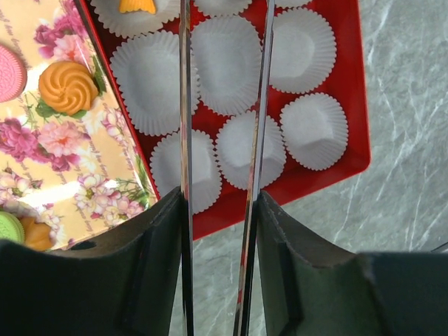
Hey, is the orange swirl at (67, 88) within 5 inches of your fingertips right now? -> No
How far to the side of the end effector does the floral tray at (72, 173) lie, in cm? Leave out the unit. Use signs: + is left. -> 13.7
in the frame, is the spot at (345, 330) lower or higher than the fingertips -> Lower
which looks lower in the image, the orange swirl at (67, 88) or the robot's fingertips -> The robot's fingertips
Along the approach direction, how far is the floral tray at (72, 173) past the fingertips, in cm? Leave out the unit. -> 7.0
